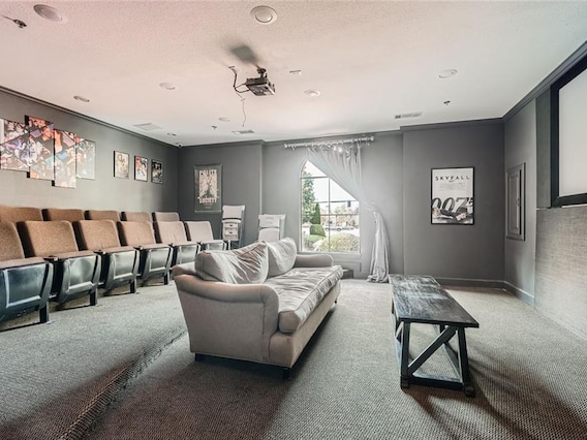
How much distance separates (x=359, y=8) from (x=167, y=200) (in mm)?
5679

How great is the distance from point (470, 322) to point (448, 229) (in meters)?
3.56

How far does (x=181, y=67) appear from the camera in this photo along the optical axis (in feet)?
10.5

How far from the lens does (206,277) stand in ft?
7.44

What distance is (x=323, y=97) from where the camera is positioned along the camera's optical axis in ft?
13.2

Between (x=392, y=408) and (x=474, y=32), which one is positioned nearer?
(x=392, y=408)

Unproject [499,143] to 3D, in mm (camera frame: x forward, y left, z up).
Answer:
(4885, -3400, 1270)

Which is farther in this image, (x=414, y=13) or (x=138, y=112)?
(x=138, y=112)

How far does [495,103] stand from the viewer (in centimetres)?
423

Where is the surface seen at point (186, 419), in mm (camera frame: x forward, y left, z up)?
(1627, 591, -1104)

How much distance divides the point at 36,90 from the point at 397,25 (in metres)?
4.43

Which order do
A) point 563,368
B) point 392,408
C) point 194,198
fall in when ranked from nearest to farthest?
point 392,408 < point 563,368 < point 194,198

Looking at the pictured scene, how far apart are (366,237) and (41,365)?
192 inches

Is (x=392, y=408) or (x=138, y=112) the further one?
(x=138, y=112)

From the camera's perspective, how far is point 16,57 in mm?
3004

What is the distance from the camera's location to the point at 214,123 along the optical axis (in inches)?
203

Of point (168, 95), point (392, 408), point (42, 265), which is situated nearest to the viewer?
point (392, 408)

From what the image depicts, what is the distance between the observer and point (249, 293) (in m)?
2.05

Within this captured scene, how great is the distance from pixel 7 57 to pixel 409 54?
4.07 m

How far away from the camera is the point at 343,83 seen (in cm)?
358

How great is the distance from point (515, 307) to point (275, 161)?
4768 millimetres

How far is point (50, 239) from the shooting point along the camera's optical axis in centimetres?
357

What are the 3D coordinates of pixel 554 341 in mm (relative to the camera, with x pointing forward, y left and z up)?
(2732, -2406, -1120)
